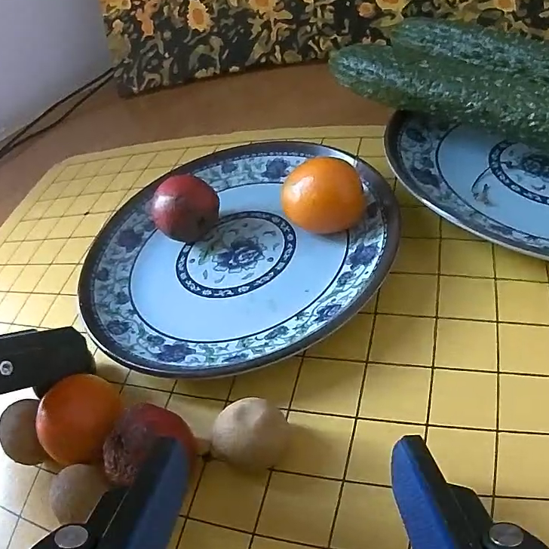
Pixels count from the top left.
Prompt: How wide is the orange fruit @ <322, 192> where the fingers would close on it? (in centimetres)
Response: In reality, the orange fruit @ <322, 192> is 3.5 centimetres wide.

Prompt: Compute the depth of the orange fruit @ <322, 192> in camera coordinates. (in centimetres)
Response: The orange fruit @ <322, 192> lies at roughly 18.8 centimetres from the camera.

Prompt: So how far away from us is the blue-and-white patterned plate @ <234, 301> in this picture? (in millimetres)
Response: The z-distance from the camera to the blue-and-white patterned plate @ <234, 301> is 193 millimetres.

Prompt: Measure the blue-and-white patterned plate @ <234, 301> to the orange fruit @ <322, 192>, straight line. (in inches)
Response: From the blue-and-white patterned plate @ <234, 301> to the orange fruit @ <322, 192> it is 2.3 inches.

